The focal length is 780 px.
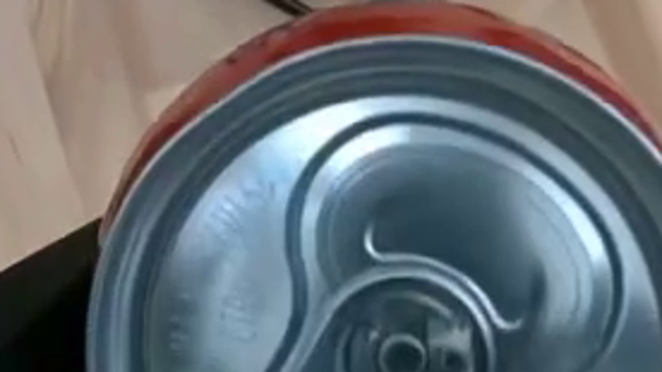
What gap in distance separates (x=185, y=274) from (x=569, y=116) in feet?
0.136

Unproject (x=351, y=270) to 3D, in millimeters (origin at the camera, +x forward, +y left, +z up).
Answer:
(80, -2, -8)

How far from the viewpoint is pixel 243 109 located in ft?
0.257

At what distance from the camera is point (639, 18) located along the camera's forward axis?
417mm

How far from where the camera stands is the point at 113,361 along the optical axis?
0.255ft

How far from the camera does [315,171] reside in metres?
0.079

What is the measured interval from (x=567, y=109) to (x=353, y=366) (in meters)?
0.033

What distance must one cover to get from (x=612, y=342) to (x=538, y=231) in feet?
0.043

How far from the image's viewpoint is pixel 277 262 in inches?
3.13

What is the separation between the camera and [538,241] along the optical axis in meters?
0.080

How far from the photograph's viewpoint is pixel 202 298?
0.260ft

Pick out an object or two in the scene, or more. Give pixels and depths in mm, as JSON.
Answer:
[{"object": "orange can", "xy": [411, 298], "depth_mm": 80}]

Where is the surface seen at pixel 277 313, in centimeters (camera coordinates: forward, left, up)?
(7.9, 0.5, -1.2)

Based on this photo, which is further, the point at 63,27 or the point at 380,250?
the point at 63,27

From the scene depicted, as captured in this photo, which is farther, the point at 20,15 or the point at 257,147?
the point at 20,15

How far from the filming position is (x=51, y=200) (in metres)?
0.427

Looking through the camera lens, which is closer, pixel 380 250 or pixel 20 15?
pixel 380 250

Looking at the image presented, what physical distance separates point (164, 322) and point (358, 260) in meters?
0.020
